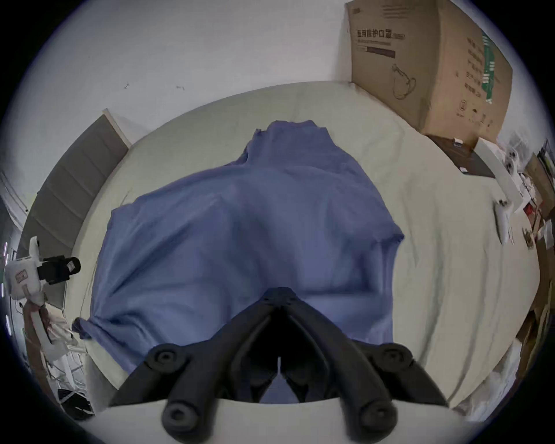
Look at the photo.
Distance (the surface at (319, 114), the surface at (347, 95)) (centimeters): 24
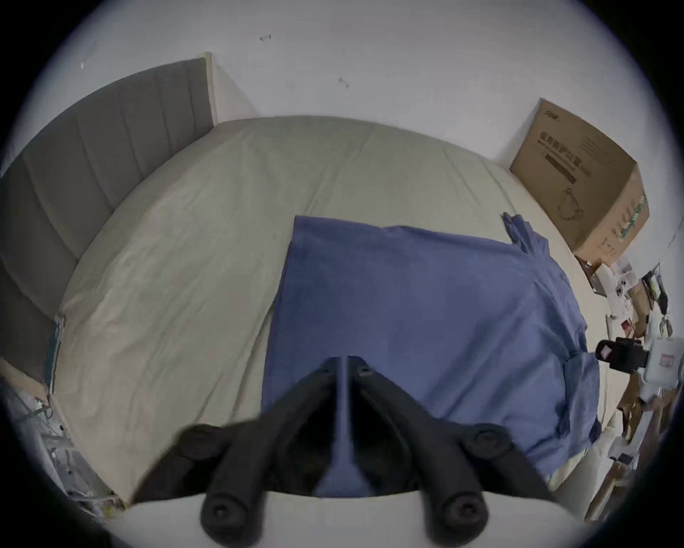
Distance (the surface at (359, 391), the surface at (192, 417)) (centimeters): 18
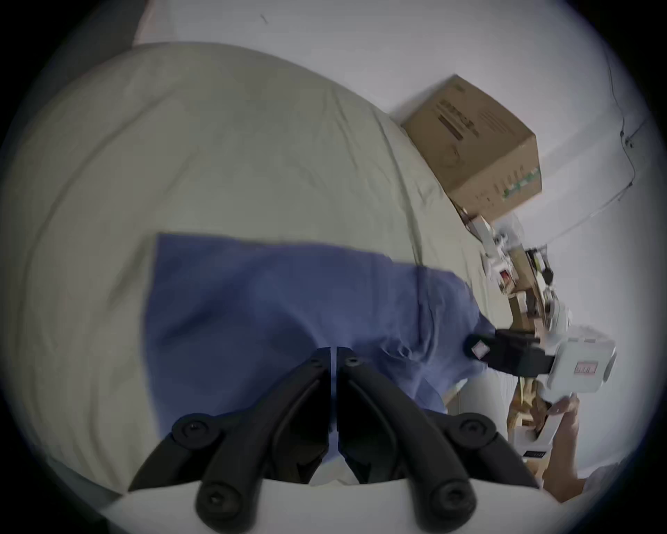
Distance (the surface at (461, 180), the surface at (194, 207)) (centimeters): 87
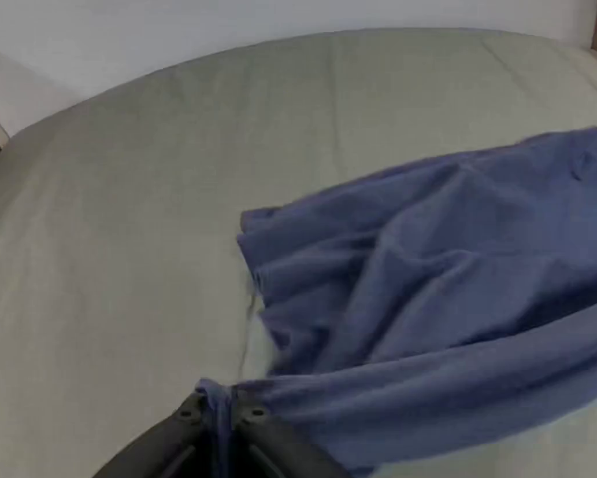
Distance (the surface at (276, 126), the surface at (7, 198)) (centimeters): 40
